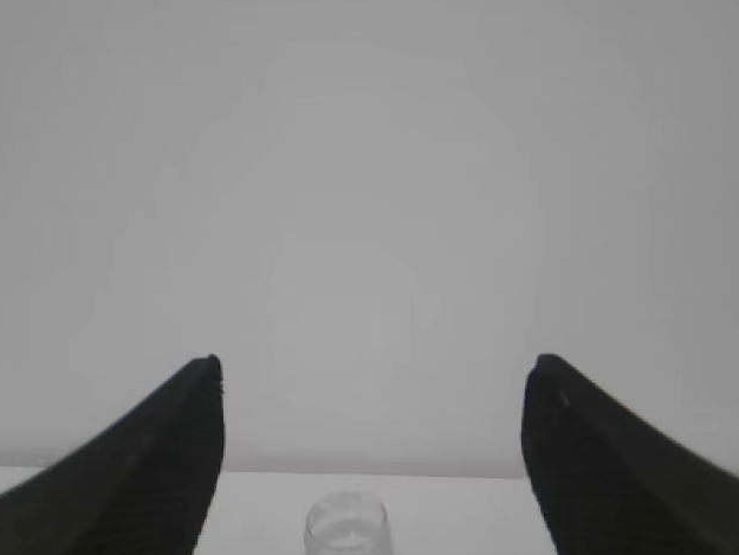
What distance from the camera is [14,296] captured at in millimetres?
451

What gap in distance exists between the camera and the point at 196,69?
0.387m

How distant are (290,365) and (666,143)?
31.7cm

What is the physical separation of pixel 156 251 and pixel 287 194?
10.9 centimetres

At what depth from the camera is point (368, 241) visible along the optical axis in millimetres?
424

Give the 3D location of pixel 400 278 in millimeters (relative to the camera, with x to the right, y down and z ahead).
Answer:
(23, 1, 433)

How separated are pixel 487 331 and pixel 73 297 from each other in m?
0.318

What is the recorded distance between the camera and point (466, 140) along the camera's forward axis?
1.294 ft

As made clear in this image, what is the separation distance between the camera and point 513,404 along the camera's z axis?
0.465 m

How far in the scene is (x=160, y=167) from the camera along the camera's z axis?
411 mm

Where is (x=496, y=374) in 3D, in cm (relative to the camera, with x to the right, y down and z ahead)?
(9.9, 7.6, 45.8)

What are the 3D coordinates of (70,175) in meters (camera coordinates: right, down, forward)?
(-0.213, -0.073, 0.415)

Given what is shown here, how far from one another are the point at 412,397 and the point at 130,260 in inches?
9.49

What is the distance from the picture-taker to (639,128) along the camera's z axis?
0.385m

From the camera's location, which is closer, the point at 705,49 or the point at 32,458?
the point at 705,49

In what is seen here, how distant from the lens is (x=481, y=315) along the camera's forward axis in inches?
17.37

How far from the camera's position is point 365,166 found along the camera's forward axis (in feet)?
1.326

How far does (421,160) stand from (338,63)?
85 mm

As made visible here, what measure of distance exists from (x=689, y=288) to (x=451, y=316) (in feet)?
0.568
